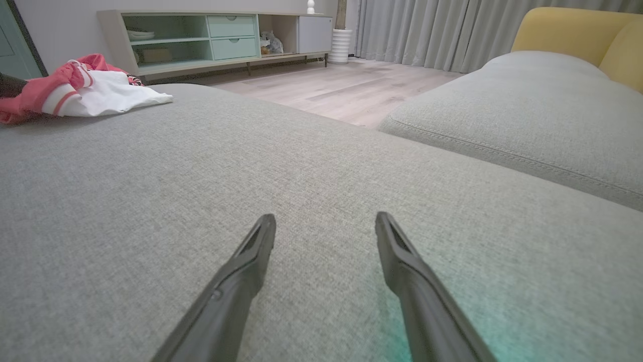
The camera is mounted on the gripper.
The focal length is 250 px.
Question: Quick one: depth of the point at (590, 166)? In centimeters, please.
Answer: About 30 cm from the camera.

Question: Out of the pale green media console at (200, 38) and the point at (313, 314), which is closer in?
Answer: the point at (313, 314)

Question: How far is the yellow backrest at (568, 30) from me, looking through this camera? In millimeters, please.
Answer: Looks like 1679 mm.

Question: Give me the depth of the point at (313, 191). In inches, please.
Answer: Approximately 6 in.

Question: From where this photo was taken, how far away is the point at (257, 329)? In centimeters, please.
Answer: Estimated at 8 cm.

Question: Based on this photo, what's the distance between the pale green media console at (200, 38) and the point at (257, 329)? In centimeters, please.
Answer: Around 222 cm.

